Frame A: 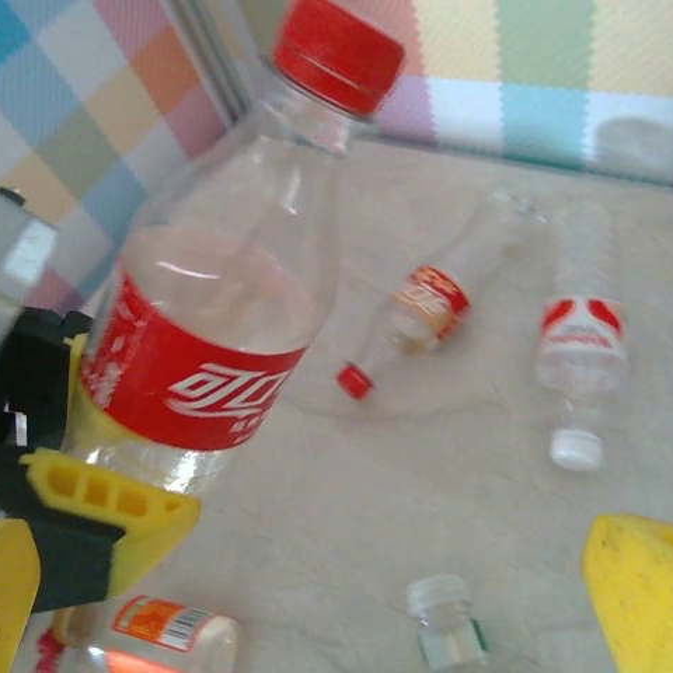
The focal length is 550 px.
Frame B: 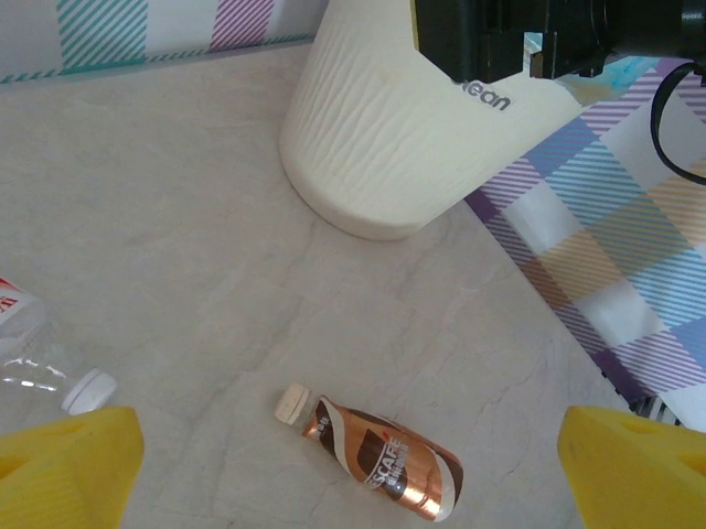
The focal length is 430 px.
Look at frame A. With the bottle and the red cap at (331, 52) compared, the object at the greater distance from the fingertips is the red cap.
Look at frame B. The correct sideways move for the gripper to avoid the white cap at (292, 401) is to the right.
